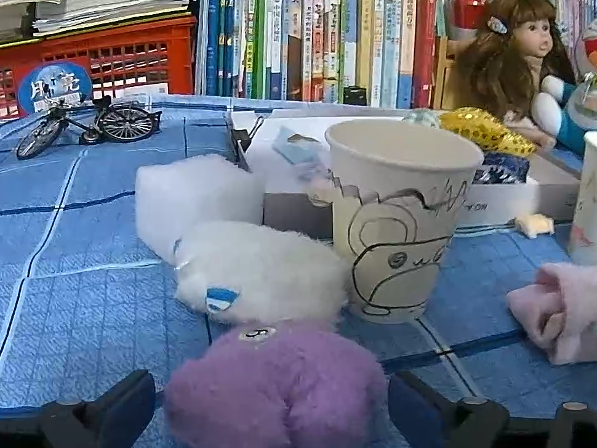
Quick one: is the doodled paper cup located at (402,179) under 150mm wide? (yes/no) Yes.
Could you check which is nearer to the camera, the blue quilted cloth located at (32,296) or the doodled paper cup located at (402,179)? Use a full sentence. Measured from the camera, the closer of the blue quilted cloth located at (32,296) and the doodled paper cup located at (402,179) is the doodled paper cup.
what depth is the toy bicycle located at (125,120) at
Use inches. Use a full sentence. Relative to the camera, the toy bicycle located at (125,120) sits at a depth of 20.2in.
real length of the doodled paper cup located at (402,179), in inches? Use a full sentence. At its longest, the doodled paper cup located at (402,179) measures roughly 4.1in.
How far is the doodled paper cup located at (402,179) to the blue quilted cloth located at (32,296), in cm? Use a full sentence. The 3D distance between the doodled paper cup located at (402,179) and the blue quilted cloth located at (32,296) comes to 20.7cm.
